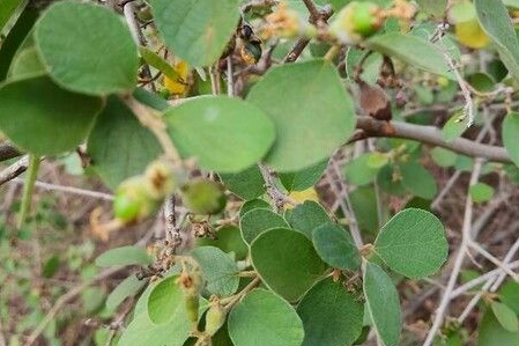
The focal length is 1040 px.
- Straight-line distance, the round green leaf near column 200, row 2 to the green unripe fruit near column 355, row 22?
- 0.046 m
- Which one is deeper in the image, the round green leaf near column 200, row 2 or the point at column 413, row 250?
- The point at column 413, row 250
- From this vantage point, how far off is the green unripe fruit near column 355, row 22?
- 0.262 m
- Find the distance between the point at column 81, row 131 and the camera.
- 0.268 m
- Quick one: depth of the point at column 316, row 104?
- 0.267 m
- Find the depth of the point at column 110, row 171.
- 0.267 m
